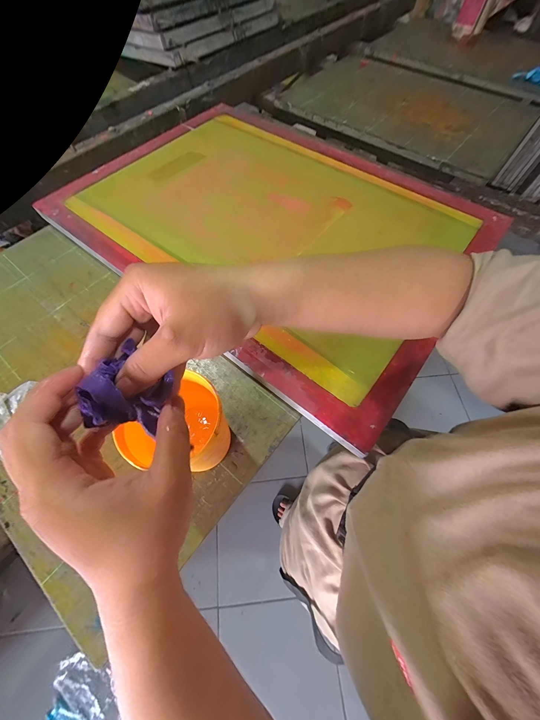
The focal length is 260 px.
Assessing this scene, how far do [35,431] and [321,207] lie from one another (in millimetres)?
528

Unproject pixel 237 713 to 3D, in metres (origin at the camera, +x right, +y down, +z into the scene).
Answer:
(-0.019, 0.205, 0.153)

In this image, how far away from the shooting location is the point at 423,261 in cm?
21.0

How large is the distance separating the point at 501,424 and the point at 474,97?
1204 mm

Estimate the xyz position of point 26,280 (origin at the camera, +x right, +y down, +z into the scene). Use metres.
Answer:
(-0.413, -0.135, 0.448)

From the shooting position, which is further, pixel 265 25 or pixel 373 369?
pixel 265 25

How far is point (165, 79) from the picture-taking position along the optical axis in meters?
0.703

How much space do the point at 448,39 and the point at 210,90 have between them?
100.5 cm

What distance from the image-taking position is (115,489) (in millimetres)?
125

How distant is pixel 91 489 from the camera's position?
0.123 m

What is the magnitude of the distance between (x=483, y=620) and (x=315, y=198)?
56.9 cm

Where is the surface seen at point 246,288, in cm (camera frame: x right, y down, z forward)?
(-1.3, -4.1, 15.1)

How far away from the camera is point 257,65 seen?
0.768m

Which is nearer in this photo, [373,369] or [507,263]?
[507,263]

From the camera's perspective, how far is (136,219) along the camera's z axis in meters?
0.480

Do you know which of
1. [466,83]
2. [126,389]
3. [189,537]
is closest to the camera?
[126,389]

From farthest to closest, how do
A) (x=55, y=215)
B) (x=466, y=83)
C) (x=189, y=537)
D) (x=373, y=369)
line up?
(x=466, y=83) > (x=55, y=215) > (x=373, y=369) > (x=189, y=537)

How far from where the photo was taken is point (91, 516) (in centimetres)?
11.7

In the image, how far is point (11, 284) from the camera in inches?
17.55

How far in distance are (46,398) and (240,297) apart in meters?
0.111

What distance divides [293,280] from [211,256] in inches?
12.77

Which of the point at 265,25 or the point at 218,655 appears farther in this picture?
the point at 265,25

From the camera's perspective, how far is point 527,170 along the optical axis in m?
1.805
